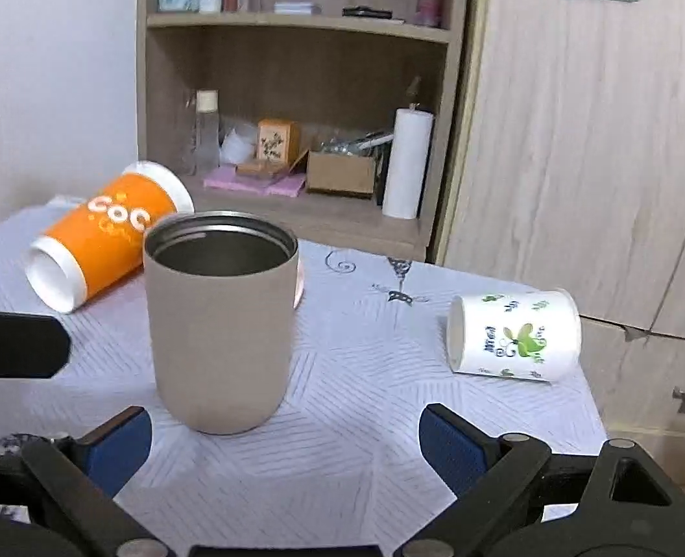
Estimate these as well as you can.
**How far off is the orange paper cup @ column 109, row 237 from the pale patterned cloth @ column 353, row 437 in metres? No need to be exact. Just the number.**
0.24

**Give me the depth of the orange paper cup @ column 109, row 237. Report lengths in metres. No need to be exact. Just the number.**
0.34

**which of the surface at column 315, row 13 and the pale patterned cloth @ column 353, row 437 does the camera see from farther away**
surface at column 315, row 13

